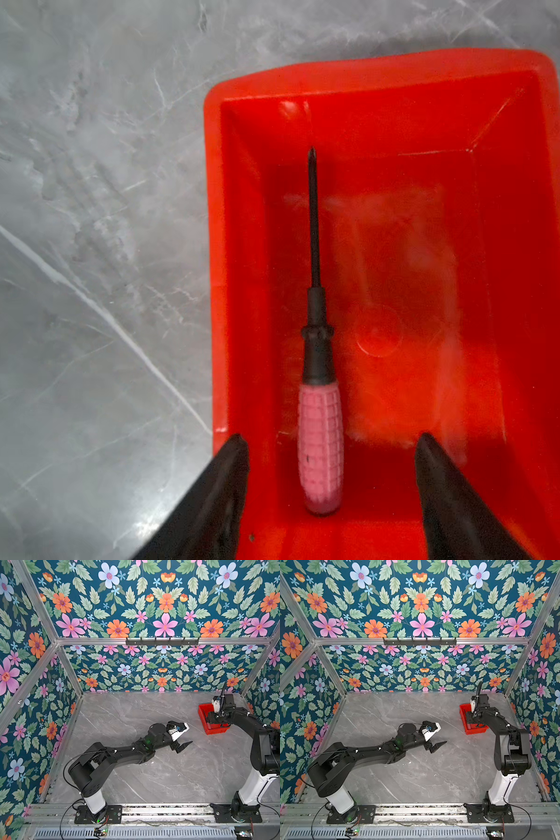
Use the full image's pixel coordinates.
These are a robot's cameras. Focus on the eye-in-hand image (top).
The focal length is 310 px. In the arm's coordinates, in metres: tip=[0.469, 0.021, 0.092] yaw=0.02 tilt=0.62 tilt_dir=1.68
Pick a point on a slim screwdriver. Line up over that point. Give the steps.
Slim screwdriver: at (314, 330)
Going straight down, the gripper lands at: (319, 414)
Gap right in the picture ≈ -0.002 m
Gap up in the picture ≈ 0.034 m
Picture right, in the arm's axes = (cos(yaw), sin(yaw)) = (cos(0.02), sin(0.02)) = (1.000, 0.020)
Picture up, in the arm's axes = (-sin(yaw), cos(yaw)) = (-0.020, 1.000)
Move = gap right * picture right + gap up * picture up = -0.002 * (1.000, 0.020) + 0.034 * (-0.020, 1.000) = (-0.003, 0.034) m
New position = tip + move = (0.469, 0.021) + (-0.003, 0.034) = (0.466, 0.055) m
Distance to move = sqrt((-0.003)^2 + 0.034^2) = 0.034 m
Lined up to begin with (within 0.02 m)? 0.034 >= 0.02, so no
